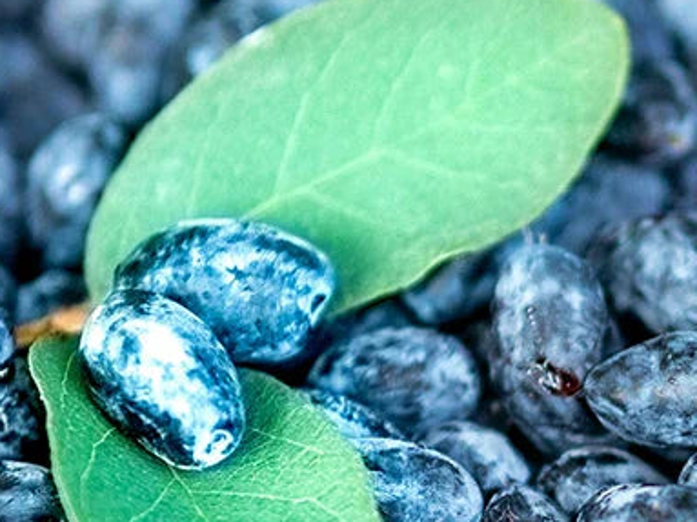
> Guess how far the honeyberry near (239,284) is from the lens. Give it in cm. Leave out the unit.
21.5
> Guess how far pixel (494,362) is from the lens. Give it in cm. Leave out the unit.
22.9
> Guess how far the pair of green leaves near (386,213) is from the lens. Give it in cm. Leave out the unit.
22.6
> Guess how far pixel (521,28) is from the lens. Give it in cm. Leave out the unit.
23.0
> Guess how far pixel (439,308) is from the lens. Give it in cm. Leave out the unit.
23.8
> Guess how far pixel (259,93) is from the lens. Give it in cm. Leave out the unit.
23.0
